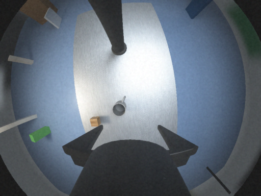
depth of the mug at pixel x=119, y=108
Use millimetres. No need to be exact. Don't use digits.

Four hundred ninety-seven millimetres.

depth of the cube at pixel x=95, y=121
Use millimetres. No need to be exact. Don't use digits.

Four hundred sixty millimetres.

depth of the spot at pixel x=116, y=77
Use millimetres. No need to be exact. Don't use digits.

Four hundred eighty-two millimetres.

